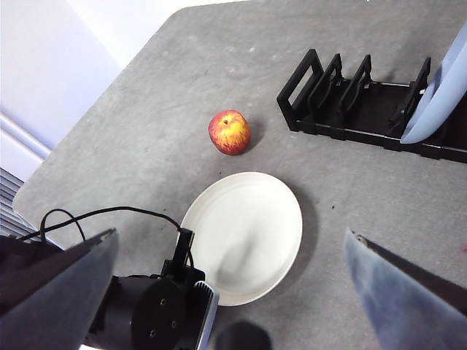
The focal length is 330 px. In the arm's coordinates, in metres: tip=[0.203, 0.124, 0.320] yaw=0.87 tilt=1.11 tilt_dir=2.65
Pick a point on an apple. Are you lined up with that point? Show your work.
Apple: at (228, 131)
Going straight down, the gripper lands: below the picture
Error right in the picture ≈ -0.113 m
Error up in the picture ≈ 0.344 m
Picture right, in the arm's axes = (cos(yaw), sin(yaw)) = (cos(0.87), sin(0.87)) = (0.645, 0.764)
Picture up, in the arm's axes = (-sin(yaw), cos(yaw)) = (-0.764, 0.645)
Move = error right × picture right + error up × picture up = -0.113 × (0.645, 0.764) + 0.344 × (-0.764, 0.645) = (-0.336, 0.136) m
New position = tip + move = (0.203, 0.124) + (-0.336, 0.136) = (-0.133, 0.260) m
Length of the move = √((-0.336)² + 0.136²) = 0.362 m
Lined up (within 0.02 m)? 0.362 ≥ 0.02, so no
